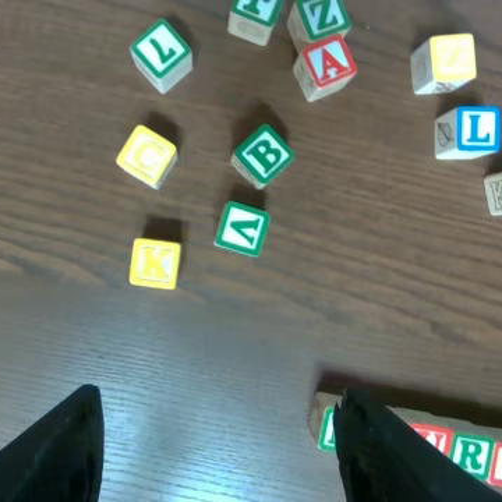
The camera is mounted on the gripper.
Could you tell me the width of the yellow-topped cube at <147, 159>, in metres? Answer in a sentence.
A gripper closing on the yellow-topped cube at <147, 159> needs an opening of about 0.03 m.
